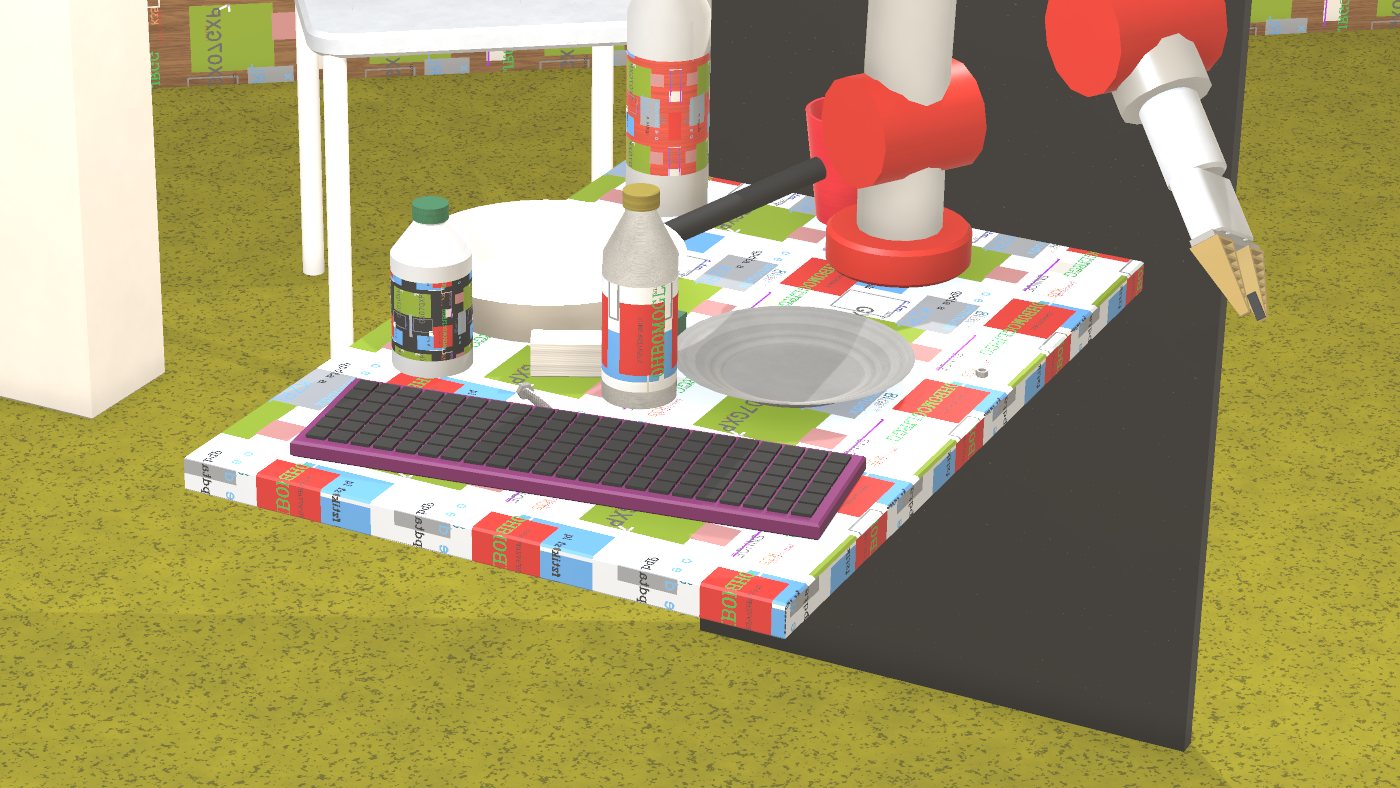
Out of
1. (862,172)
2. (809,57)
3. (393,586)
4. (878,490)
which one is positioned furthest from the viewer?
(393,586)

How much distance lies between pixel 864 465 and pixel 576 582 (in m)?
0.266

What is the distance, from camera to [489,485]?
286.6cm

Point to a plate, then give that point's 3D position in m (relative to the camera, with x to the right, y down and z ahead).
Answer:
(793, 355), at (0.078, -0.032, 3.098)

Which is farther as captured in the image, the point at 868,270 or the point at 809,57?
the point at 809,57

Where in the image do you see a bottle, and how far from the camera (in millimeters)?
[431,295], 3023 millimeters

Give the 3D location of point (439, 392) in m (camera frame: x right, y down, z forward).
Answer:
(-0.210, -0.001, 2.988)

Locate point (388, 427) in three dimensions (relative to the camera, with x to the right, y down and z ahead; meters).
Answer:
(-0.247, 0.027, 2.932)

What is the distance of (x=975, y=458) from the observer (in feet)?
12.164

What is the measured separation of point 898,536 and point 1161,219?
0.474 meters

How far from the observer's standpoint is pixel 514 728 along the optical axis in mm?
3745

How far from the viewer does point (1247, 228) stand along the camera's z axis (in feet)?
9.577

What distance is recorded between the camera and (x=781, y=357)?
3.094 metres

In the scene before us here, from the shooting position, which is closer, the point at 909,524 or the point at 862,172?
the point at 862,172

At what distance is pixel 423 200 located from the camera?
119.30 inches

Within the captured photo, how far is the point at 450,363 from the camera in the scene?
305.4 cm

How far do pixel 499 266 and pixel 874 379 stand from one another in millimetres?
401

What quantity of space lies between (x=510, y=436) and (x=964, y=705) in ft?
3.362

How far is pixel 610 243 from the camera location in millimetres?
2970
